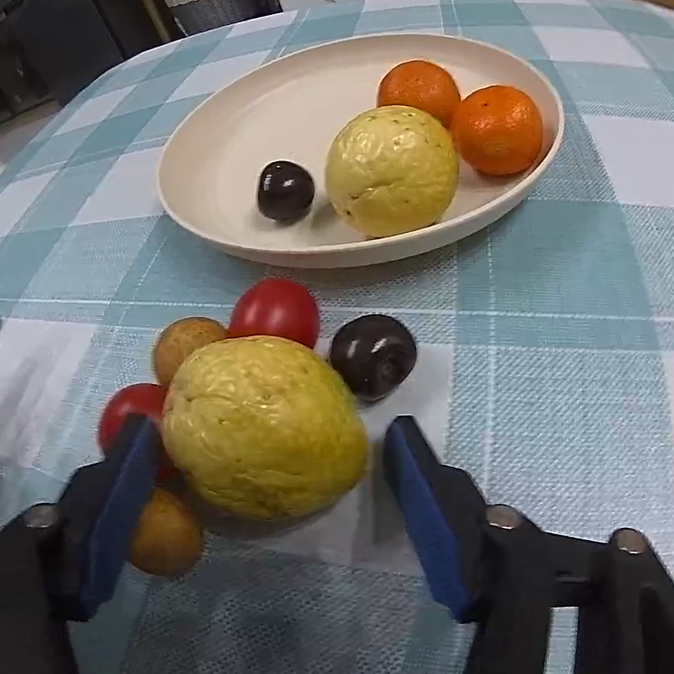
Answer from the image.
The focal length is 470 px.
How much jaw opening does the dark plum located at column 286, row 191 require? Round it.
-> 1 inch.
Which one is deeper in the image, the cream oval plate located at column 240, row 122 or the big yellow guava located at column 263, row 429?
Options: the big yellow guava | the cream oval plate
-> the cream oval plate
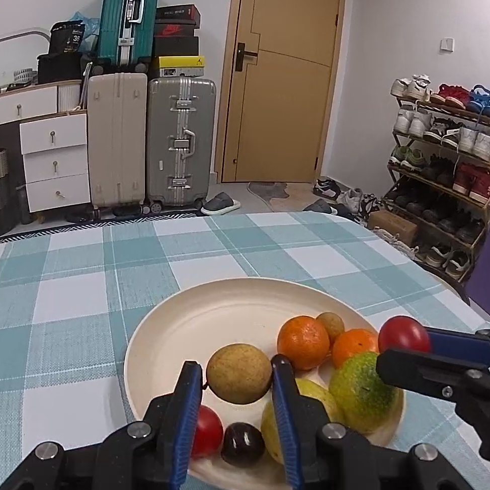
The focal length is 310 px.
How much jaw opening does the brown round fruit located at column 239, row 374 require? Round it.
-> 1 inch.
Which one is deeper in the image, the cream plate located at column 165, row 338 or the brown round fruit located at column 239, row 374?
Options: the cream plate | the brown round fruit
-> the cream plate
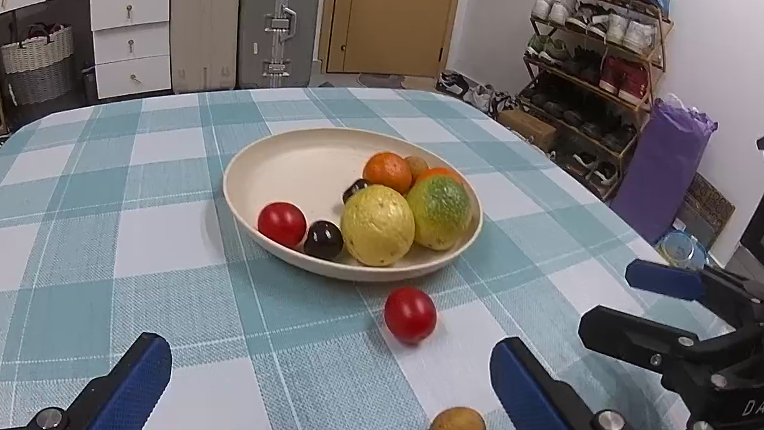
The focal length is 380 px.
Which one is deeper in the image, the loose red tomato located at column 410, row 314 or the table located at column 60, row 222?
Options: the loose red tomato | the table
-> the table
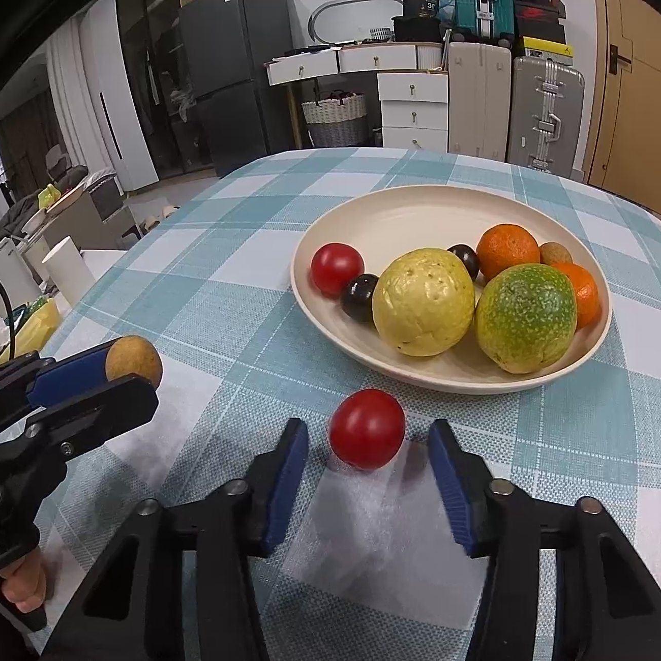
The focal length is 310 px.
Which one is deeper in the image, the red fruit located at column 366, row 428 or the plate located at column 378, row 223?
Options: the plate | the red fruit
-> the plate
